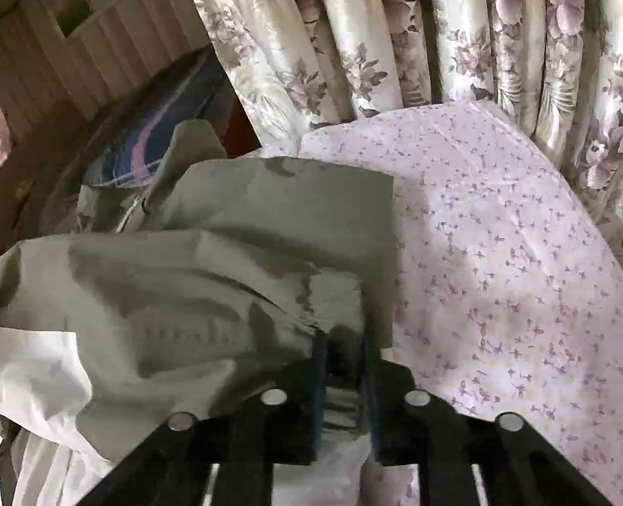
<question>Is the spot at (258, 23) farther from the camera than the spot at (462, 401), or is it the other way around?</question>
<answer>spot at (258, 23)</answer>
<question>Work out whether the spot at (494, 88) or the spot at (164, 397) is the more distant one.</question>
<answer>spot at (494, 88)</answer>
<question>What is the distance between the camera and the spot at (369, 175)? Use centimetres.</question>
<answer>19.9</answer>
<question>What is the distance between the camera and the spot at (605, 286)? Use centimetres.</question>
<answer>12.4</answer>
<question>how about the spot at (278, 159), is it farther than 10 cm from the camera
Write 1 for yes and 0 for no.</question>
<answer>1</answer>
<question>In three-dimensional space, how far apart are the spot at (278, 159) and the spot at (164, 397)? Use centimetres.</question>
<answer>17.5</answer>
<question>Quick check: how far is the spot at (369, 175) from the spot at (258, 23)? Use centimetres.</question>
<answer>18.8</answer>
